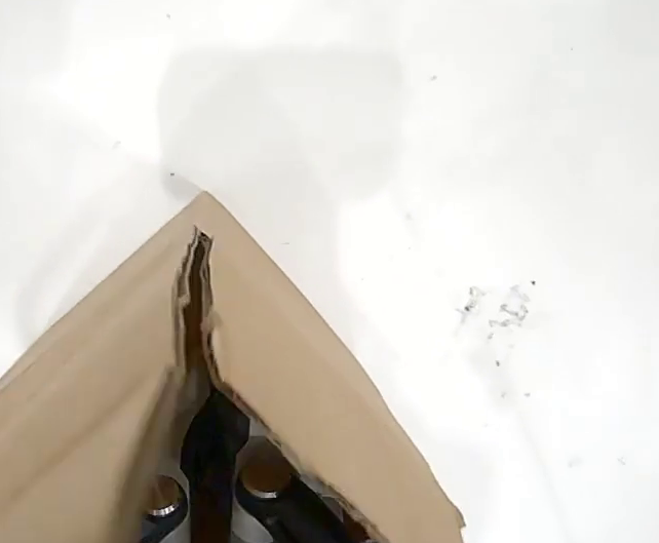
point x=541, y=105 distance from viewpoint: 7in
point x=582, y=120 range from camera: 7in
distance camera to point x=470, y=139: 7in
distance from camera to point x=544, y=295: 7in
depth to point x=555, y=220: 7in
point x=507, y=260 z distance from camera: 7in
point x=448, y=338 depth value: 7in
